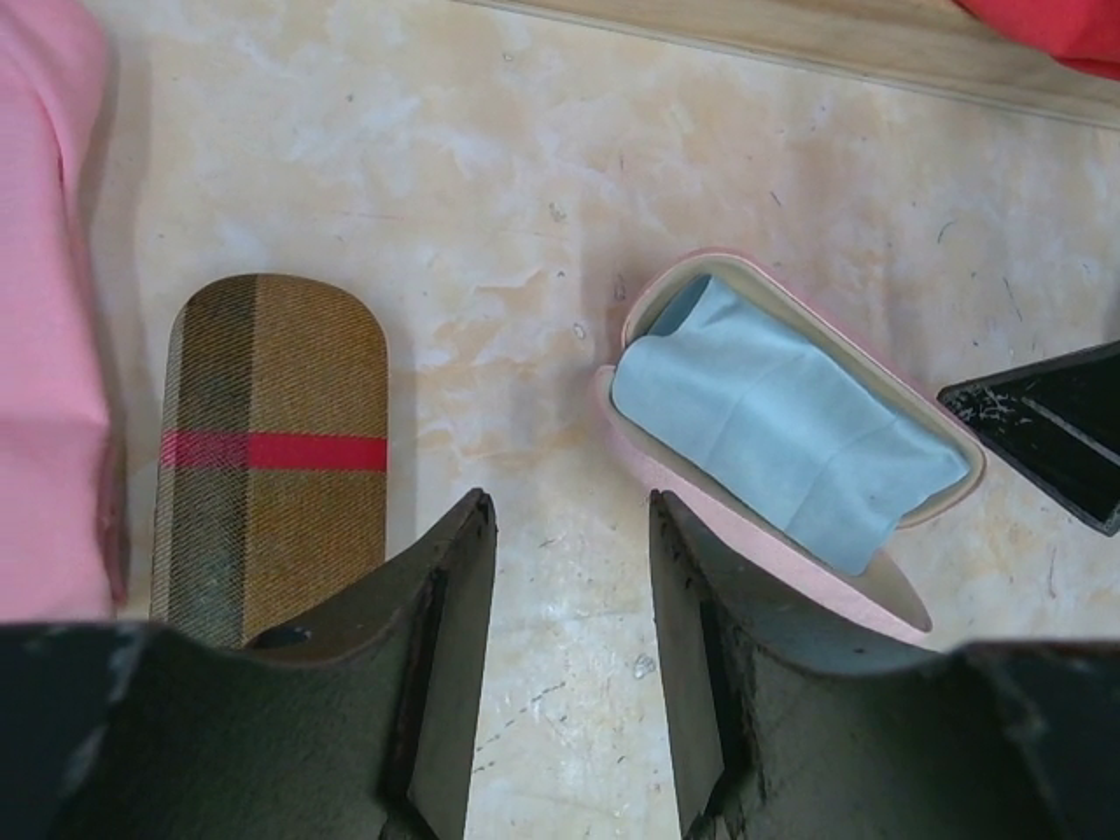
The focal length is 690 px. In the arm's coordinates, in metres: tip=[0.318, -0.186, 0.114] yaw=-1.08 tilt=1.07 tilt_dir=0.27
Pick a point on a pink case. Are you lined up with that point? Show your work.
Pink case: pixel (877, 599)
Where the gripper would land if it went straight down: (472, 517)
Offset right in the image: about 0.149 m
Offset up in the image: about -0.031 m
Image right, in the arm's axes = (cos(yaw), sin(yaw)) = (cos(-1.08), sin(-1.08)) = (0.471, -0.882)
Image up, in the arm's axes = (-sin(yaw), cos(yaw)) = (0.882, 0.471)
Move = offset right * image right + offset up * image up = 0.149 * (0.471, -0.882) + (-0.031) * (0.882, 0.471) = (0.043, -0.146) m
New position = tip + move = (0.318, -0.186) + (0.043, -0.146) = (0.361, -0.332) m
Length of the move = sqrt(0.043^2 + (-0.146)^2) = 0.152 m
Lined up (within 0.02 m)? 0.152 >= 0.02, so no
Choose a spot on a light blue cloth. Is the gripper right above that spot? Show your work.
Light blue cloth: pixel (725, 384)
Where the gripper would land if it went straight down: (472, 517)
Offset right in the image: about 0.087 m
Offset up in the image: about 0.049 m
Image right, in the arm's axes = (cos(yaw), sin(yaw)) = (cos(-1.08), sin(-1.08)) = (0.471, -0.882)
Image up, in the arm's axes = (-sin(yaw), cos(yaw)) = (0.882, 0.471)
Move = offset right * image right + offset up * image up = 0.087 * (0.471, -0.882) + 0.049 * (0.882, 0.471) = (0.084, -0.054) m
New position = tip + move = (0.318, -0.186) + (0.084, -0.054) = (0.402, -0.240) m
Length of the move = sqrt(0.084^2 + (-0.054)^2) = 0.100 m
Lined up (within 0.02 m)? 0.100 >= 0.02, so no
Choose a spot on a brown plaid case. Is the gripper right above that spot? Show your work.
Brown plaid case: pixel (273, 454)
Where the gripper would land if it went straight down: (472, 517)
Offset right in the image: about -0.064 m
Offset up in the image: about 0.015 m
Image right, in the arm's axes = (cos(yaw), sin(yaw)) = (cos(-1.08), sin(-1.08)) = (0.471, -0.882)
Image up, in the arm's axes = (-sin(yaw), cos(yaw)) = (0.882, 0.471)
Move = offset right * image right + offset up * image up = -0.064 * (0.471, -0.882) + 0.015 * (0.882, 0.471) = (-0.017, 0.064) m
New position = tip + move = (0.318, -0.186) + (-0.017, 0.064) = (0.301, -0.122) m
Length of the move = sqrt((-0.017)^2 + 0.064^2) = 0.066 m
Lined up (within 0.02 m)? 0.066 >= 0.02, so no
